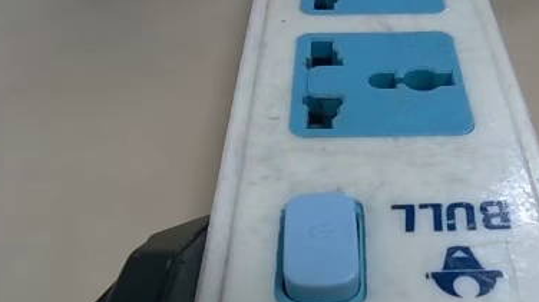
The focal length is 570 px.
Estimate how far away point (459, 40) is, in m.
0.114
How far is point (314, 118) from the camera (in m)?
0.106
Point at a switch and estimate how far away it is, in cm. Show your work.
Location: (320, 266)
Edge pixels: (283, 249), (359, 249)
Apparent size = 359 - 283 = 76 px
Actual size ≈ 1.0 cm
Distance = focal length · actual size / apparent size = 570 · 1.0 / 76 = 7.5 cm
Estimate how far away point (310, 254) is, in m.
0.076
